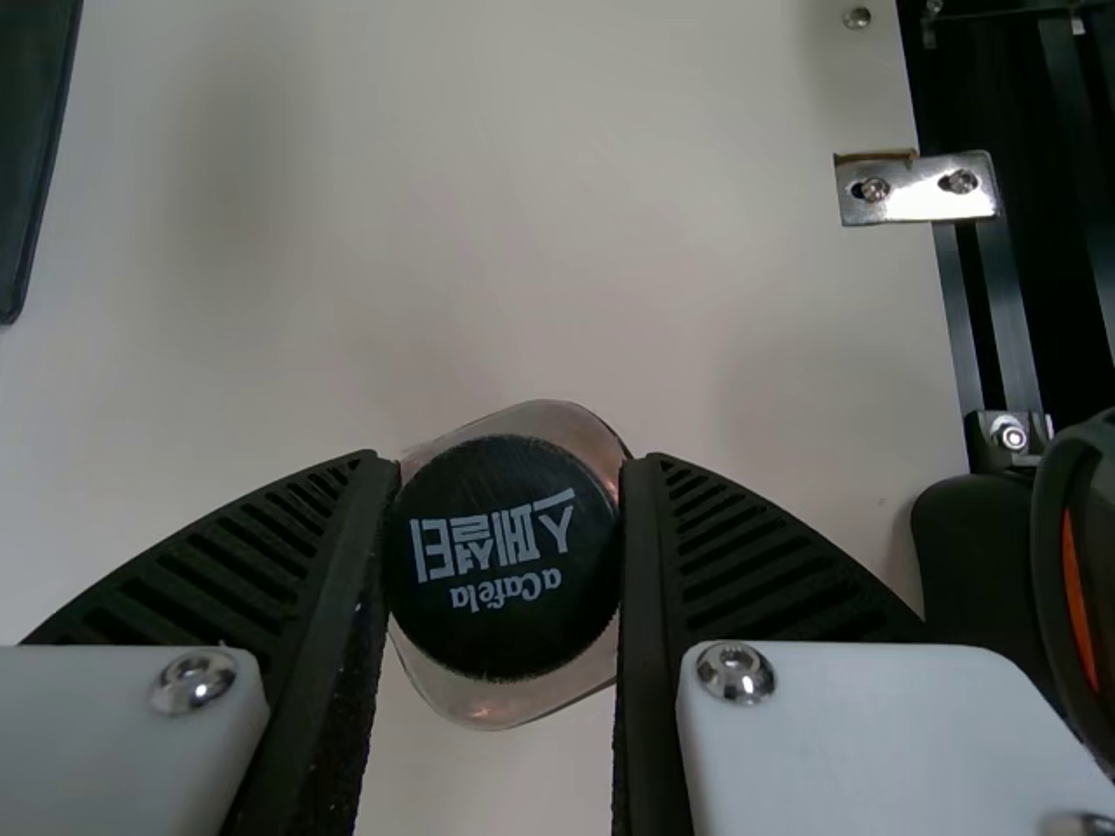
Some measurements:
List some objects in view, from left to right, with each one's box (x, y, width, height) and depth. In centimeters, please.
- black round object: [385, 435, 235, 246]; 10.6 cm
- metal bracket: [835, 150, 165, 76]; 31.6 cm
- metal bracket: [963, 411, 91, 63]; 27.9 cm
- black round object: [1030, 409, 85, 359]; 20.1 cm

